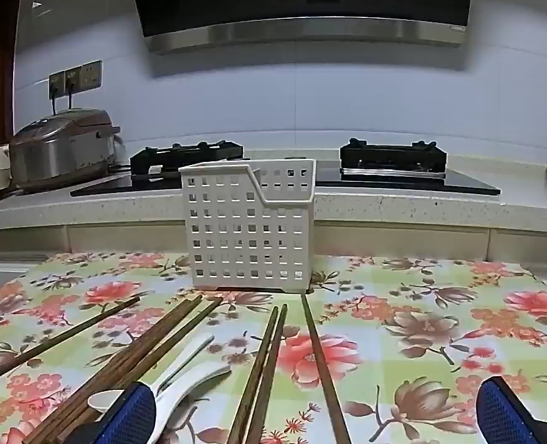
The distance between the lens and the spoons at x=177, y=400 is 23.8 cm.
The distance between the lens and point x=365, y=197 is 51.9 cm.
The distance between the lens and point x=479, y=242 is 52.0 cm.
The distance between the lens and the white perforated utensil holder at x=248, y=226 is 42.6 cm.
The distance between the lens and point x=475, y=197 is 52.4 cm.
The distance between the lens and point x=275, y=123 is 112.1 cm.
